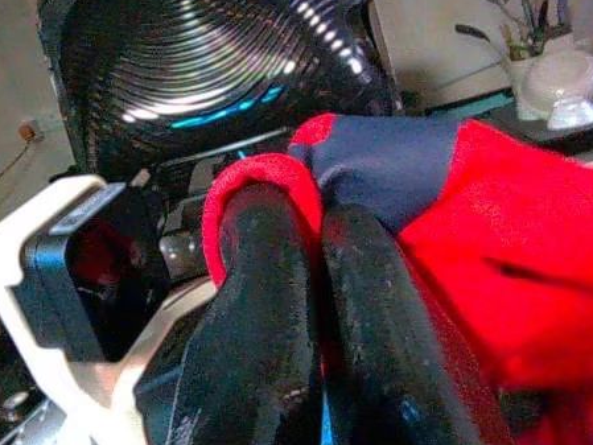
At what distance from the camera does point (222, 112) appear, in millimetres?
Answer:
Somewhere near 682 millimetres.
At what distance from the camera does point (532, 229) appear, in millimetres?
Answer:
Somewhere near 96 millimetres.
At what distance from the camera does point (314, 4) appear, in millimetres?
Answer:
Somewhere near 651 millimetres.
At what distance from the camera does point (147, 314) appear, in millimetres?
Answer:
Somewhere near 148 millimetres.
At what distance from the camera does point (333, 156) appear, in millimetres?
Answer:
Somewhere near 106 millimetres.
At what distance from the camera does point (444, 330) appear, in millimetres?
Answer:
Somewhere near 66 millimetres.
